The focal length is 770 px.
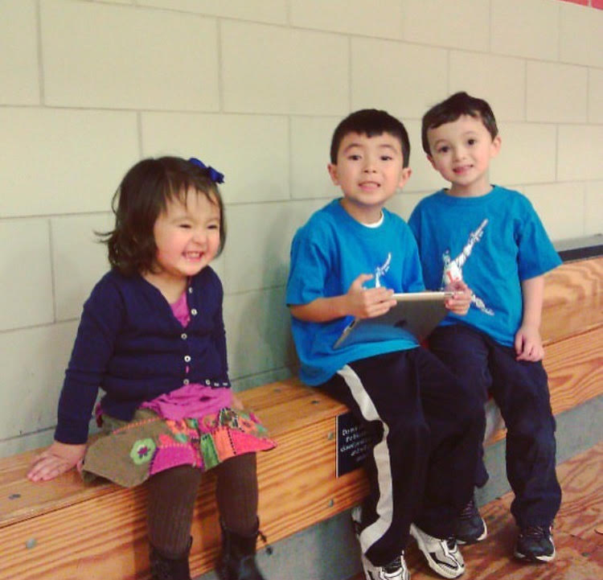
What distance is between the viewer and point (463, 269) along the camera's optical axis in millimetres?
1922

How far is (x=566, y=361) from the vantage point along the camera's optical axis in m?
2.17

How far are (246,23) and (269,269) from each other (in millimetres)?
574

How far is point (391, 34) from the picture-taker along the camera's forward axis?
2121 millimetres

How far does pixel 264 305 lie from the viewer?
74.8 inches

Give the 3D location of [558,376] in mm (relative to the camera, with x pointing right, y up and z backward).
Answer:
(714, -241, -2146)

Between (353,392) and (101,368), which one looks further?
(353,392)

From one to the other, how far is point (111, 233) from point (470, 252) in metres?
0.94

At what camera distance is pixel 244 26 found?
1752 millimetres

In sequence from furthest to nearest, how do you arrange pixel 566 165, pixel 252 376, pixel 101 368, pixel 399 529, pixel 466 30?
1. pixel 566 165
2. pixel 466 30
3. pixel 252 376
4. pixel 399 529
5. pixel 101 368

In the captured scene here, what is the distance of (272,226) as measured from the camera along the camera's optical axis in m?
1.89

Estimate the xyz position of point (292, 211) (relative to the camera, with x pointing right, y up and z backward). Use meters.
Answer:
(-0.02, 0.20, -1.94)

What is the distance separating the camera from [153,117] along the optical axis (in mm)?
1608

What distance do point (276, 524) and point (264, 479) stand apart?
4.4 inches

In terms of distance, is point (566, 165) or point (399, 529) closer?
point (399, 529)

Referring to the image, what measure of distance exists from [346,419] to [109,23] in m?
0.93

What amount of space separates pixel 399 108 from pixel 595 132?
1130 millimetres

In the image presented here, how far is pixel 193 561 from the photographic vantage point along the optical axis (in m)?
1.38

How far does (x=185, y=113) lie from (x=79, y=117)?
25 centimetres

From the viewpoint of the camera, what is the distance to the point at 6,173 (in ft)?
4.61

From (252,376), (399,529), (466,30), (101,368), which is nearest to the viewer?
(101,368)

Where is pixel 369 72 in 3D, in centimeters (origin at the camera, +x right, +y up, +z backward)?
(18, 58, -206)
